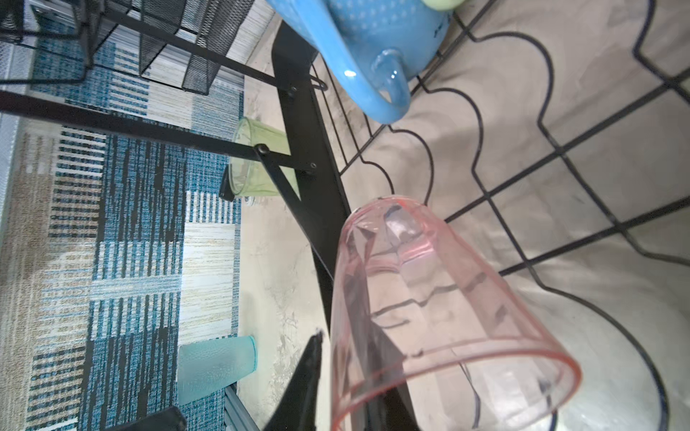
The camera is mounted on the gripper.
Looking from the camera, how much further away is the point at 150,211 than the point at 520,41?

Around 38.9 cm.

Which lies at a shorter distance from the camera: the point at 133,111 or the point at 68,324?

The point at 68,324.

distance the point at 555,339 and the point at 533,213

Around 5.7 cm.

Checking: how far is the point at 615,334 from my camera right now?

Around 10.7 cm.

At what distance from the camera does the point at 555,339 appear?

Around 11.3 cm.

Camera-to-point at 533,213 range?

Around 12.7 cm.

